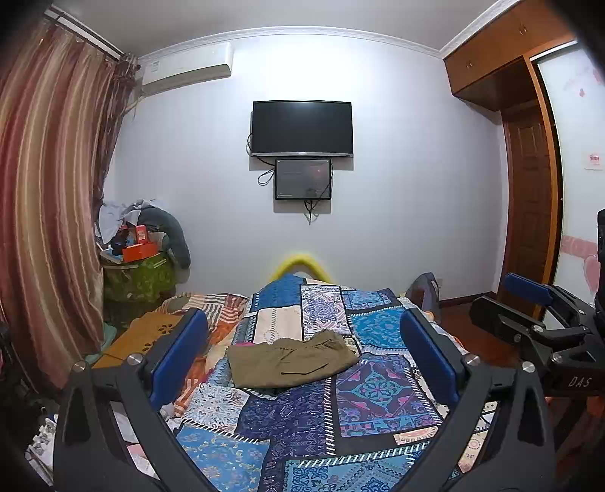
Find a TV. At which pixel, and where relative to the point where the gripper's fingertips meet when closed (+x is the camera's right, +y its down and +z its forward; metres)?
(301, 128), offset (-0.013, -0.850, 1.363)

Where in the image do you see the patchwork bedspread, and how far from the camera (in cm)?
(291, 420), 34.3 cm

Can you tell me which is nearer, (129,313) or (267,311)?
(267,311)

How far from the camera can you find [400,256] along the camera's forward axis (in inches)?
69.67

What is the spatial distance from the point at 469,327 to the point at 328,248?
1405 mm

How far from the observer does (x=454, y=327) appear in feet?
5.063

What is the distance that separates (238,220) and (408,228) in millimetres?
1324

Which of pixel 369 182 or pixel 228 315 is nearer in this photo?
pixel 228 315

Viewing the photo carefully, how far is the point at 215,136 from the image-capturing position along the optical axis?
60.73 inches

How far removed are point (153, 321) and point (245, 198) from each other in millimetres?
1104

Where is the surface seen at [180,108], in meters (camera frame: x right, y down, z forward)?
(-1.017, -1.115, 1.480)

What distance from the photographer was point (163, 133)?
4.943 feet

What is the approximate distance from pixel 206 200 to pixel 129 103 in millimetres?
1351

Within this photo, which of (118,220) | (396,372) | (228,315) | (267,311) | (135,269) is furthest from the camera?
(118,220)

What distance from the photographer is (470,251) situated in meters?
1.802

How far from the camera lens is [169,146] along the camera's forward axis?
1.530 meters

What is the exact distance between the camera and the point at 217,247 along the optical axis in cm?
168.7

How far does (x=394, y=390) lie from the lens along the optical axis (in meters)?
0.398

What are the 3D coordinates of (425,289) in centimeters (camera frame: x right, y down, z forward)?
(95.0, 35.3, 161.4)
